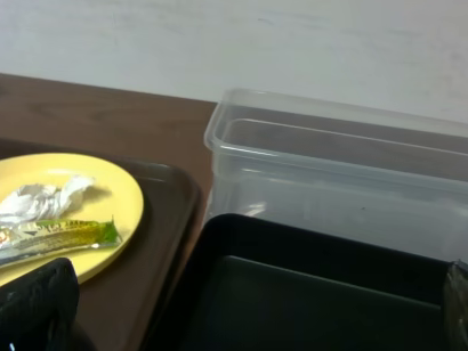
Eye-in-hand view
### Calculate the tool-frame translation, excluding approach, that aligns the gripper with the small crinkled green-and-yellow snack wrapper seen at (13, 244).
Left: 0.184 meters and down: 0.104 meters.

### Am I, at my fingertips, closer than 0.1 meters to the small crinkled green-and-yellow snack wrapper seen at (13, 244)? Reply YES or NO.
NO.

